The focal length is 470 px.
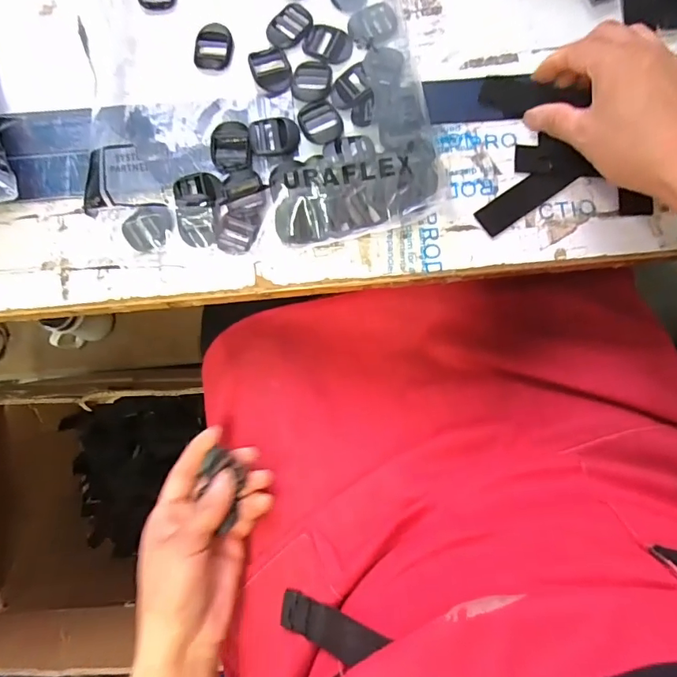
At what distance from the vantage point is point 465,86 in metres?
0.378

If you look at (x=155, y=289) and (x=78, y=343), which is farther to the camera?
(x=78, y=343)

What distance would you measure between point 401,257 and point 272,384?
15.6 cm

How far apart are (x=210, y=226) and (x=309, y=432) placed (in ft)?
0.611

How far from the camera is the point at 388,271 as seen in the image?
36.1cm

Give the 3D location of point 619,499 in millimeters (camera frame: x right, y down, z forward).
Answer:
(185, 106, 310)

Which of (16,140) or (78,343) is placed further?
(78,343)

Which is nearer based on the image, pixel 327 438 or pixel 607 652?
pixel 607 652

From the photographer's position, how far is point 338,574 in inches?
13.00

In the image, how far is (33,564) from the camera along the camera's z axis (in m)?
0.824

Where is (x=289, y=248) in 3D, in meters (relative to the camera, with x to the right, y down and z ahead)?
(-0.038, -0.070, 0.367)

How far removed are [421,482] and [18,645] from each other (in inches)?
25.37

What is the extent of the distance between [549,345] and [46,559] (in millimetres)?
924

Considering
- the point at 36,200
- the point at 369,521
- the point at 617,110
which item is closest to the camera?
the point at 617,110

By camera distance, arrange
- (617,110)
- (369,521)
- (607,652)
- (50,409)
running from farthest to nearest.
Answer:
(50,409)
(369,521)
(617,110)
(607,652)

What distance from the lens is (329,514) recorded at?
35.5 cm

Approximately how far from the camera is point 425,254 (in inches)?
14.22

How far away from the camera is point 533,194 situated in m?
0.362

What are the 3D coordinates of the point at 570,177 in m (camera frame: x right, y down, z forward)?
(0.178, -0.124, 0.362)

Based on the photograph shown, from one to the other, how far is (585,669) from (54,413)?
3.223 feet

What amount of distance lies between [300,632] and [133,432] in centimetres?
74.1

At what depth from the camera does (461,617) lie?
0.212 meters

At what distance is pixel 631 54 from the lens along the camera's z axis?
292 mm
